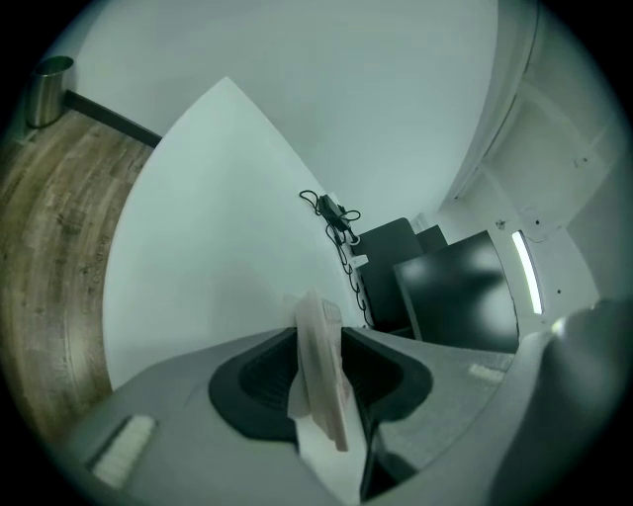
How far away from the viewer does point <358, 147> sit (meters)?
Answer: 0.914 m
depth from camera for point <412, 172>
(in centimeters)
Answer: 127.1 cm
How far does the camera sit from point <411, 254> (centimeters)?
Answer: 45.1 cm
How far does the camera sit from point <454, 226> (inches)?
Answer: 84.6 in
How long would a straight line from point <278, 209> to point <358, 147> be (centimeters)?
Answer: 106.8 cm
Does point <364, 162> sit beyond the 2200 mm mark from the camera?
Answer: No
